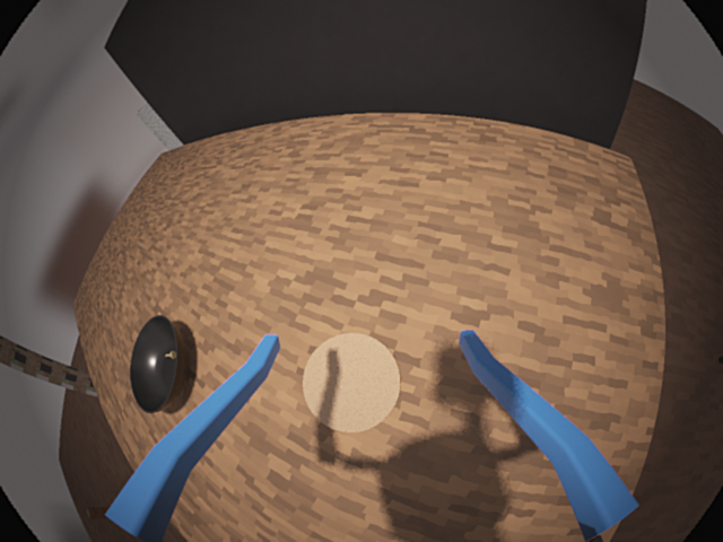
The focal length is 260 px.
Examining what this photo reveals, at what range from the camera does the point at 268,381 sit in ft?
0.786

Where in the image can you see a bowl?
(157, 365)

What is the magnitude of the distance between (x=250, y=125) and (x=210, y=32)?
0.342m

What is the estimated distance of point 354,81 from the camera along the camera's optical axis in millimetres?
454

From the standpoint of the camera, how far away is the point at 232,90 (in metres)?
0.559

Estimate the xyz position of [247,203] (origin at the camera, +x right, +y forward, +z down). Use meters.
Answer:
(-0.182, 0.383, -0.108)

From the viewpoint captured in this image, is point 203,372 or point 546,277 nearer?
point 546,277

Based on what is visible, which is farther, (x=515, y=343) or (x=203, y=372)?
(x=203, y=372)

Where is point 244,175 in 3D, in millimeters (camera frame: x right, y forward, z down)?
(-217, 430, -177)

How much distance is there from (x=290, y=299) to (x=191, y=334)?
0.546ft

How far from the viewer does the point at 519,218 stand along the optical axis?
242 millimetres

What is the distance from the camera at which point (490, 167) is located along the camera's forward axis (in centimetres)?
28.2

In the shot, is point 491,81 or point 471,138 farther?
point 491,81

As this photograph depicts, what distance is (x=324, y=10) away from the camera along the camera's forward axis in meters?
0.307

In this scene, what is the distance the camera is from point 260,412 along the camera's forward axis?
0.226m

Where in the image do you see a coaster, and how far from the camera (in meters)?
(351,383), 0.214 meters

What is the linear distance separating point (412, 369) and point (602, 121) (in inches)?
21.18

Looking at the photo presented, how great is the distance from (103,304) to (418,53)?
0.918 metres

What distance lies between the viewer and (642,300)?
0.157 m
